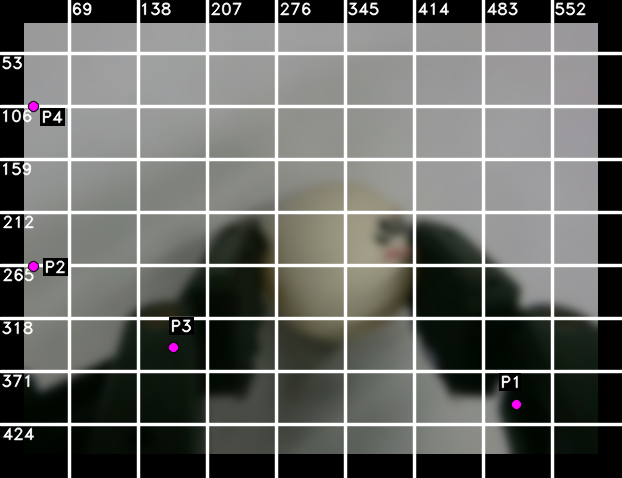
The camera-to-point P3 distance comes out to 6.0 cm.
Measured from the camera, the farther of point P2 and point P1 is point P2.
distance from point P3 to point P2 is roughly 8.2 cm
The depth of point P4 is 12.7 cm.
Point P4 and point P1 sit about 15.9 cm from each other.
